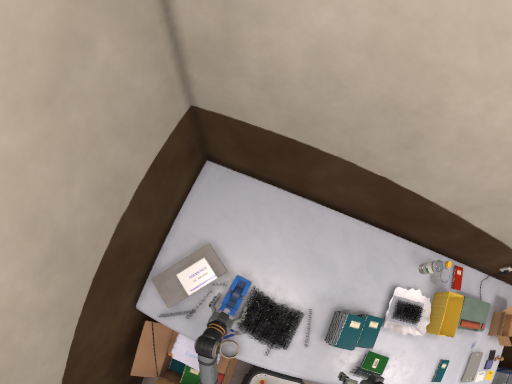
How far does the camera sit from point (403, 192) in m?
0.738

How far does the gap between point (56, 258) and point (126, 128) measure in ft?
1.246

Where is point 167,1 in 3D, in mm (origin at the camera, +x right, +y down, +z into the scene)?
(-220, -474, 405)

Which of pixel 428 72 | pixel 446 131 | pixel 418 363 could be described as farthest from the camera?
pixel 418 363

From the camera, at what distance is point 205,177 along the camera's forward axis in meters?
1.120

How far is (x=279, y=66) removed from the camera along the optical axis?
50.8 cm

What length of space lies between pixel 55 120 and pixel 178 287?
31.85 inches

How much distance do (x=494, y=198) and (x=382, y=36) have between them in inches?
26.88

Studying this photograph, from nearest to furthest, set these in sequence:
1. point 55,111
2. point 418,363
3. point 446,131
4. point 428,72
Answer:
1. point 55,111
2. point 428,72
3. point 446,131
4. point 418,363

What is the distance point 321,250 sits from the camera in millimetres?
1008

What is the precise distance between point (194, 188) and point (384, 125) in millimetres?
871

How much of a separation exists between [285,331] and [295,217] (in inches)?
20.75

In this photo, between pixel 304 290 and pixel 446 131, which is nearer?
pixel 446 131

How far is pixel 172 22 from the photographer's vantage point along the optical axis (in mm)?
468

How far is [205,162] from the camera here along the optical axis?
118.6cm

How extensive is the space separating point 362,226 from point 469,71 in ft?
2.922

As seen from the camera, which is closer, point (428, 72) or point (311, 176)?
point (428, 72)

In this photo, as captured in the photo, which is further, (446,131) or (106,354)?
(106,354)

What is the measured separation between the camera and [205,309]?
0.896 meters

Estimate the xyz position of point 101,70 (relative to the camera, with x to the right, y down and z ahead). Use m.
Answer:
(-0.323, -0.254, 0.358)

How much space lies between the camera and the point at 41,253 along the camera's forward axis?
0.343 metres

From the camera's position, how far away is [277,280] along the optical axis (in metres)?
0.955

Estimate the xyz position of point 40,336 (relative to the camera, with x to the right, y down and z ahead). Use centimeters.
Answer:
(-58.1, 39.0, 33.3)
